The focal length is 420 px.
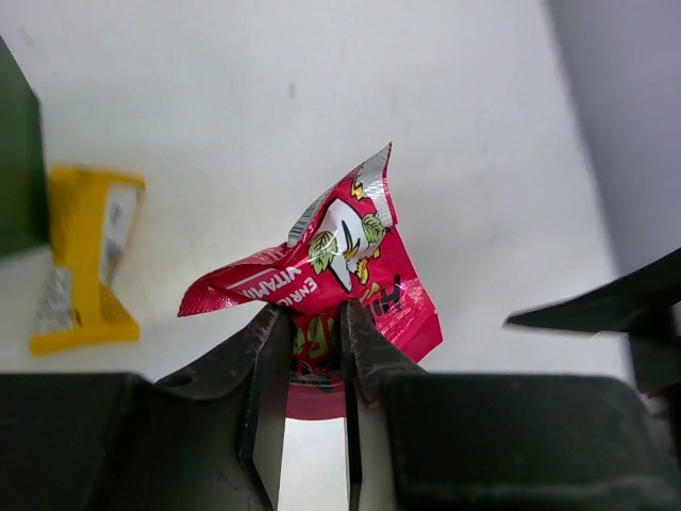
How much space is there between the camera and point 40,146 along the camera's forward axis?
29.7 centimetres

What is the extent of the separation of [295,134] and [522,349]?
1.106 ft

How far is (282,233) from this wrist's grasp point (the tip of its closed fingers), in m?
0.225

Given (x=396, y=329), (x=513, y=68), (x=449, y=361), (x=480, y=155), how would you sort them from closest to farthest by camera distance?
(x=396, y=329), (x=449, y=361), (x=480, y=155), (x=513, y=68)

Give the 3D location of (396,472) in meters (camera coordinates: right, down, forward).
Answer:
(0.005, 0.015, 0.029)

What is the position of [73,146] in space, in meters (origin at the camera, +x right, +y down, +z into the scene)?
(-0.194, -0.085, 0.310)

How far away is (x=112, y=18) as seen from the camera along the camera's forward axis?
1.083 feet

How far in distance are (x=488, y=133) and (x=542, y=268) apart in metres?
0.170

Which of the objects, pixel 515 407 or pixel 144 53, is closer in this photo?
pixel 515 407

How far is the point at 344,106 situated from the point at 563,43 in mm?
363

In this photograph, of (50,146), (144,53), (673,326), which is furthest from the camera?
(144,53)

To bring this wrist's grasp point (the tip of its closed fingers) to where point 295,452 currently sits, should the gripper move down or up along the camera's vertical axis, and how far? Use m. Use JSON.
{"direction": "down", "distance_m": 0.147}

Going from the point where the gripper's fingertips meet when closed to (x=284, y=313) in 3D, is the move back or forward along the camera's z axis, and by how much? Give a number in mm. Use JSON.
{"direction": "back", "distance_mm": 25}

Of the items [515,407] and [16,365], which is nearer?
[515,407]

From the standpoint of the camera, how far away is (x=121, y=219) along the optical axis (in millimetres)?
309

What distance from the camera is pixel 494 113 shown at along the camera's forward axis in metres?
0.485

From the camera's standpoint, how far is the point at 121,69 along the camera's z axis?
32.9 centimetres

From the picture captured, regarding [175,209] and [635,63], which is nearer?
[175,209]

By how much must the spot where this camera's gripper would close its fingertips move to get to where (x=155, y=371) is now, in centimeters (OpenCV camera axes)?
(-12.9, 6.8, 16.7)

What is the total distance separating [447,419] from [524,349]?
0.487 meters

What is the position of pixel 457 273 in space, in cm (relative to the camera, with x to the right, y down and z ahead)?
(13.1, 1.4, 43.9)

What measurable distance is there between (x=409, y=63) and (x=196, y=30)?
21.8 cm

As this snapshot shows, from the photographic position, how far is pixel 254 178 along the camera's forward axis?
1.192 feet

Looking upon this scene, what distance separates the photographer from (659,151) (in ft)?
1.680

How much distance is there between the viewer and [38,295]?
0.958 feet

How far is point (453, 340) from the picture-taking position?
0.428 meters

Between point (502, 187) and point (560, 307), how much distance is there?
0.255 metres
